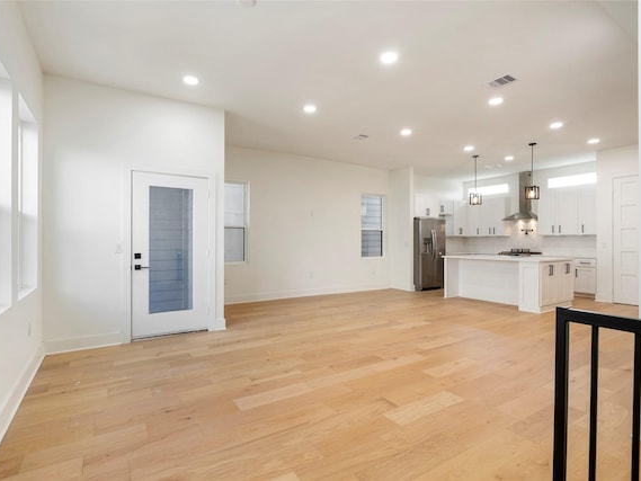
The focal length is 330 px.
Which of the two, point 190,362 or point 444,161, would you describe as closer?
point 190,362

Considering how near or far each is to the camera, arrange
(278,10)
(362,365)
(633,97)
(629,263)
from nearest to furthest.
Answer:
(278,10), (362,365), (633,97), (629,263)

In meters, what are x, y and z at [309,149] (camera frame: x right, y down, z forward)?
(-0.23, -1.80, 6.53)

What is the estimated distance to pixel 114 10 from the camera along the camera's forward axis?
2.58 m

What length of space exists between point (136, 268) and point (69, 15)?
98.8 inches

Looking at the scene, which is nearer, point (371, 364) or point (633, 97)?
point (371, 364)

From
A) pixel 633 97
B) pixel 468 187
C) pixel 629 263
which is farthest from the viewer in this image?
pixel 468 187

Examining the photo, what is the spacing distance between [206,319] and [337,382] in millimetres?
2292

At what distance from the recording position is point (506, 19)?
8.82 feet

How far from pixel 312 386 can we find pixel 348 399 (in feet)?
1.13

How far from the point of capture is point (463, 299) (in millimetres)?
6784

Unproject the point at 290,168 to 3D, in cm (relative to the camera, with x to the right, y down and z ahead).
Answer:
(-64, -150, 689)

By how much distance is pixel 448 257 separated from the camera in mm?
6991

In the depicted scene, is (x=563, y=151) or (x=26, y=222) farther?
(x=563, y=151)

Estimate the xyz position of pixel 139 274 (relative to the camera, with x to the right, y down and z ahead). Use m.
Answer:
(-2.18, 0.41, 3.93)

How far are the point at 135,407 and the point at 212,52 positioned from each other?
3123 mm

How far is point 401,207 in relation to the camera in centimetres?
814

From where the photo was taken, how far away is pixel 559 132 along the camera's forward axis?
213 inches

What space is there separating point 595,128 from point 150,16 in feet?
20.4

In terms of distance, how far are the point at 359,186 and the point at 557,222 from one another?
4.55m

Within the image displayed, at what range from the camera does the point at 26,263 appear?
3181mm

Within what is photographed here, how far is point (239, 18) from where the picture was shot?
2.68 metres

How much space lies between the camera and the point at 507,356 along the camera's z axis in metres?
3.44
